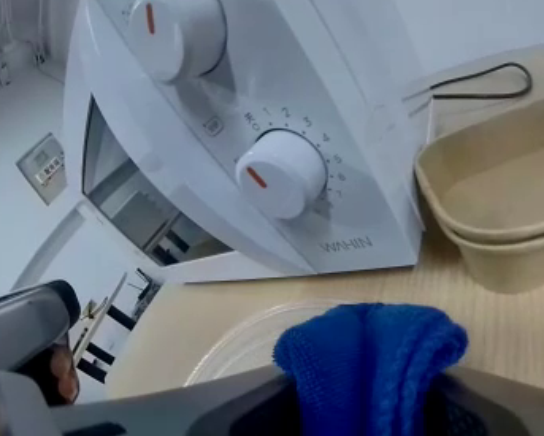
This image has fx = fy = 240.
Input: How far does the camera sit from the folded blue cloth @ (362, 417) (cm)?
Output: 5.7 cm
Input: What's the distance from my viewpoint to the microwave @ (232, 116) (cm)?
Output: 11.4 cm
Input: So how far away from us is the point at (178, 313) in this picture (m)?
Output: 0.368 m
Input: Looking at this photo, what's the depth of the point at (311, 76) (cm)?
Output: 8.2 cm
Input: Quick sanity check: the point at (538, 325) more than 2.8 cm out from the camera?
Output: Yes
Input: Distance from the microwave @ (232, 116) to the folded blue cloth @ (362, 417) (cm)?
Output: 13.0 cm
